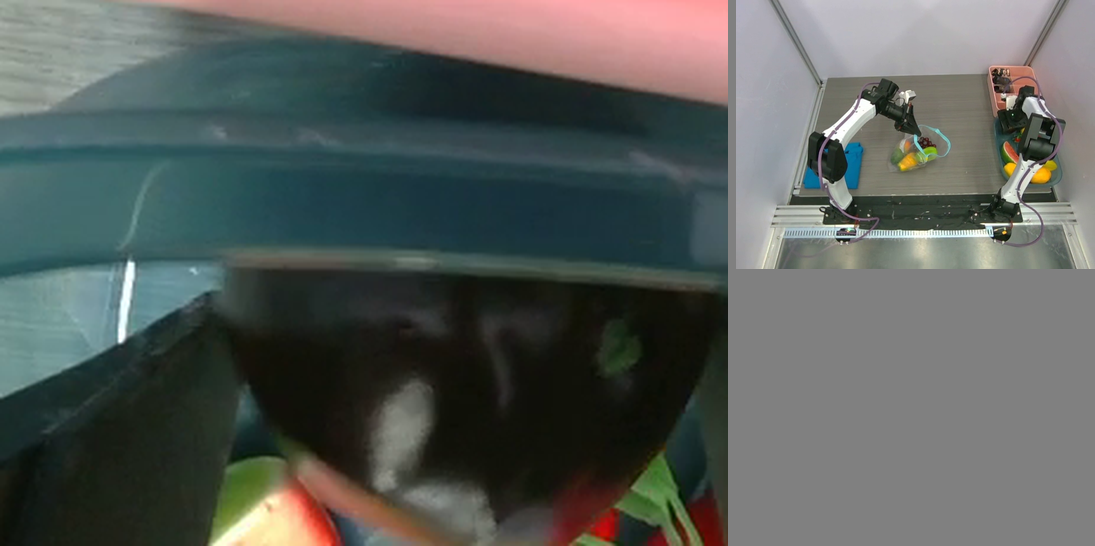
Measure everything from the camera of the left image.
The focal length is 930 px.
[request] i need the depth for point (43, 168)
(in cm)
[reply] Approximately 6.4 cm.
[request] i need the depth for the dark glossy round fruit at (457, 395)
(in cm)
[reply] Approximately 10.0 cm.
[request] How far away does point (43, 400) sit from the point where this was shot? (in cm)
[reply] Approximately 10.4 cm.
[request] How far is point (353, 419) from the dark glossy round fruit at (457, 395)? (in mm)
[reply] Approximately 13 mm.
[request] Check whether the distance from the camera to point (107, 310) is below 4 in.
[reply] No.
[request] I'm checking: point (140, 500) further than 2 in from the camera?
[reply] Yes.
